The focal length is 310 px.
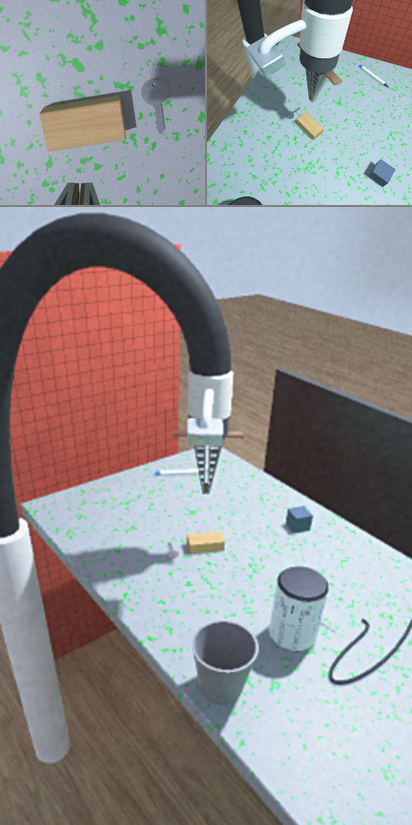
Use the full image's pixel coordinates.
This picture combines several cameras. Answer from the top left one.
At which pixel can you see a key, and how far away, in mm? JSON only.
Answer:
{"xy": [156, 99], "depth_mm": 264}

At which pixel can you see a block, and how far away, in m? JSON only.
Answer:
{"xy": [82, 123], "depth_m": 0.247}

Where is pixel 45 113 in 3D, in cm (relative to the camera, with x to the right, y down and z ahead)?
(-4.6, 0.9, 24.6)

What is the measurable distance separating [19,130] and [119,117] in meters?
0.093

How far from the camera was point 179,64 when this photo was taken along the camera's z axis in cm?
26.0

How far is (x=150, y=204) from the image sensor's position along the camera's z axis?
29.0 centimetres

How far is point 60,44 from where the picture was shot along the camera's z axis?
0.838 feet

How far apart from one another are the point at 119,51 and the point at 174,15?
0.053 m

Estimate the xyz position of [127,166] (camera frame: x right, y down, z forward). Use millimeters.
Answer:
(23, 59, 281)

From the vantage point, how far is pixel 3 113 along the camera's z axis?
26.9 cm

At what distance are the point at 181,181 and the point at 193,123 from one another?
5.7 cm

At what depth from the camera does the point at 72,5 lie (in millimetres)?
248

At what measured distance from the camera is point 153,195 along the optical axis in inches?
11.33

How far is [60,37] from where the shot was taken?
0.834ft

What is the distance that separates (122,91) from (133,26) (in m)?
0.055

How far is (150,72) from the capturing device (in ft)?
0.857
